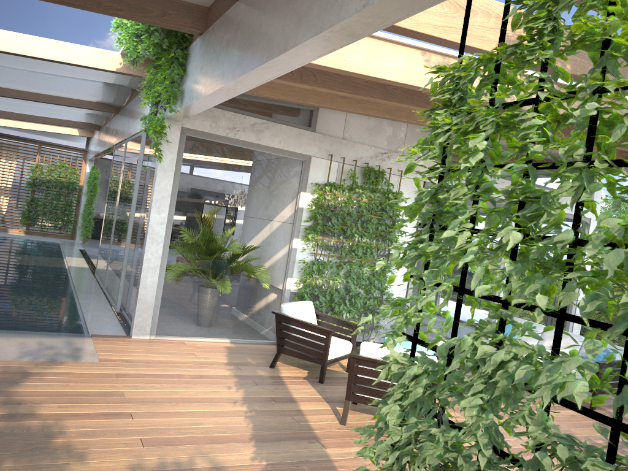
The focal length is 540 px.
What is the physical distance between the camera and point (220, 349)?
267 inches

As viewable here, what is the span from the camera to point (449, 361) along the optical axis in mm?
1846

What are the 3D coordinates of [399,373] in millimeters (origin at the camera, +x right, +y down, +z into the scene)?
(317, 510, 2014)

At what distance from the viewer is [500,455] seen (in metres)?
1.62

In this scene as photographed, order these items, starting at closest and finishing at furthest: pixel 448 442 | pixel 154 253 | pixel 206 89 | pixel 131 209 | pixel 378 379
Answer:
pixel 448 442, pixel 378 379, pixel 206 89, pixel 154 253, pixel 131 209

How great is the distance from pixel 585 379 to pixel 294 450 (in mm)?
3150

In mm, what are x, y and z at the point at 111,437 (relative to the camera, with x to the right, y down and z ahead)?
(-1425, 1420, 3823)

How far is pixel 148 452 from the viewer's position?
368cm

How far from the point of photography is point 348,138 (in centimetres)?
777

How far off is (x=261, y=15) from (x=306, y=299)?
437cm

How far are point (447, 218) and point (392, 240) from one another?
6.27 metres

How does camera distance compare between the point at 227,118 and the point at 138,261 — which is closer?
the point at 227,118

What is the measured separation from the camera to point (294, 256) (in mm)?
7528

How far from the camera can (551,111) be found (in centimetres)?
165

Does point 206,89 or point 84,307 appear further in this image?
point 84,307

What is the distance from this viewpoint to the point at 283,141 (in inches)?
287

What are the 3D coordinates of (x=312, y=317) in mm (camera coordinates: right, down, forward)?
(-19, 1016, 6700)

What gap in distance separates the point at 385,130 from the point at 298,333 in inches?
138

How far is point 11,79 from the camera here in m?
9.49

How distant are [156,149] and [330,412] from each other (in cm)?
346

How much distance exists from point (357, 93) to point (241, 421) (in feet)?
12.2

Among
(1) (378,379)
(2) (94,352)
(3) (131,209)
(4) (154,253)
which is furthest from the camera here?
(3) (131,209)
